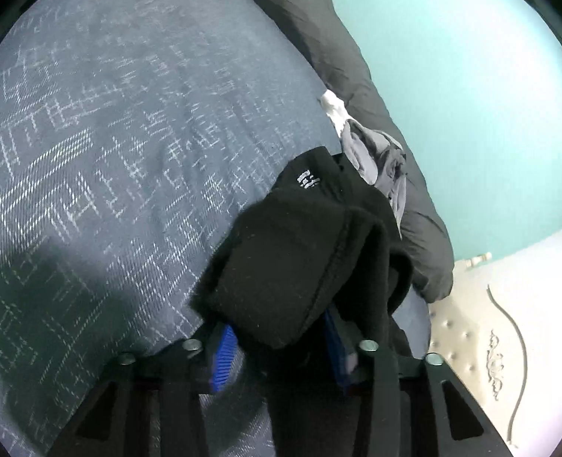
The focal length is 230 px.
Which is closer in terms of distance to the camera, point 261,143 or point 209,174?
point 209,174

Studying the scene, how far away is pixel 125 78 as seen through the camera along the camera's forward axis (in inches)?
3.39

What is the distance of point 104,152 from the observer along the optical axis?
0.243 ft

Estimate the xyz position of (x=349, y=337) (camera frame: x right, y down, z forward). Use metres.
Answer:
(0.028, 0.044, 0.083)

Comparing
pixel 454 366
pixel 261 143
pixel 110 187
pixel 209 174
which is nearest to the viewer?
pixel 110 187

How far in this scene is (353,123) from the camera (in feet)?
1.89

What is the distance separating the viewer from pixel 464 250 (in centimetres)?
108.7

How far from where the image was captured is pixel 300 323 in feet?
0.30

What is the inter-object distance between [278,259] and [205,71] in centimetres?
16.8

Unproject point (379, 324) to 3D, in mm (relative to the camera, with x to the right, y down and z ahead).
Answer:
(52, 50, 105)

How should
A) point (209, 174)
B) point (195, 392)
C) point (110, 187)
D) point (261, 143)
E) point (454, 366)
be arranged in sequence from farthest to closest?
point (454, 366)
point (261, 143)
point (209, 174)
point (110, 187)
point (195, 392)

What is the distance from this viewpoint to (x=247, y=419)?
0.305 feet

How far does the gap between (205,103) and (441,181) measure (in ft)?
3.80

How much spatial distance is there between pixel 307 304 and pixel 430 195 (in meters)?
1.17

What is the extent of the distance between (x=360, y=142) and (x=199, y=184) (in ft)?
1.86

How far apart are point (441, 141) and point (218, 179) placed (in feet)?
3.62

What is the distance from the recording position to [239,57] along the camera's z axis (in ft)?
0.72

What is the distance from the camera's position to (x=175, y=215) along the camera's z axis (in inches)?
3.95

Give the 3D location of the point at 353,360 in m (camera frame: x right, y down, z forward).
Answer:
(0.027, 0.048, 0.070)

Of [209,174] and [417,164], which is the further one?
[417,164]

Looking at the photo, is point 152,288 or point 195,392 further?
point 152,288

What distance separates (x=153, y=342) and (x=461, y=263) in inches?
63.83

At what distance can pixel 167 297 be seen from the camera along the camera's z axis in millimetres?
85
